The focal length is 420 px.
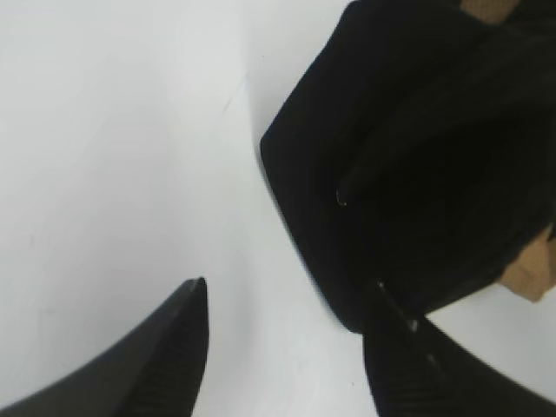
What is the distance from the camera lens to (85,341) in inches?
10.03

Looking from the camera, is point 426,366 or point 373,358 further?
point 373,358

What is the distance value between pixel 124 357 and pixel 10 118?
0.918 feet

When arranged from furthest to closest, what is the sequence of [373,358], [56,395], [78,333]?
[78,333] > [373,358] > [56,395]

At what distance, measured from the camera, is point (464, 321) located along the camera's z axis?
298 millimetres

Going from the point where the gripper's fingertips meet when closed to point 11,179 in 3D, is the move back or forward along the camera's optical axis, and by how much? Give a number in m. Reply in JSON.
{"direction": "forward", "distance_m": 0.160}

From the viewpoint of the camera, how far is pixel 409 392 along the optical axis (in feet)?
0.276

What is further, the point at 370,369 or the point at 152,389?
the point at 370,369

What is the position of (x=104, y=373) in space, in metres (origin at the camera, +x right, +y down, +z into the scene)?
(-0.030, 0.030, 0.073)

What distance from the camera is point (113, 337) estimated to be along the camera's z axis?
0.258m

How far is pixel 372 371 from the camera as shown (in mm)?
109

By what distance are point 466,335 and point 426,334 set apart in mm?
236

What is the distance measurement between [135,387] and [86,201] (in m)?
0.240

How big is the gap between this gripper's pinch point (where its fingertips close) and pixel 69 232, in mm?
207

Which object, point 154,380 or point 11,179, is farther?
point 11,179

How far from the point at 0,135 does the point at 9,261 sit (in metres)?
0.088

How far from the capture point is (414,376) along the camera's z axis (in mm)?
82

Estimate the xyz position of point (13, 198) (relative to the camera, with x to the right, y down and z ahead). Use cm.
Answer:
(-17.1, 0.1, 27.6)

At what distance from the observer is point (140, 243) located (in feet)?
0.910

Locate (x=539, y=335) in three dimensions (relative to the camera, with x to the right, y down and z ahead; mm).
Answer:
(185, 99, 306)

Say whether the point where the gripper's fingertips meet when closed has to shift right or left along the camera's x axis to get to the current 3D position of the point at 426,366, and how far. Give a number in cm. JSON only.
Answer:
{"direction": "right", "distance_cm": 2.4}

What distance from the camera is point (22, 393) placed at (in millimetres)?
240

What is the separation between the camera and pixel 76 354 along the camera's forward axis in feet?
0.826

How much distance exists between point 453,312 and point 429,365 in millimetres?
246

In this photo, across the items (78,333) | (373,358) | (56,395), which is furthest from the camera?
(78,333)

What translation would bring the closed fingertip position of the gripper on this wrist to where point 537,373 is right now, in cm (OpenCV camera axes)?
(17.5, 9.0, 17.7)

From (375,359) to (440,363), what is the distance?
0.031m
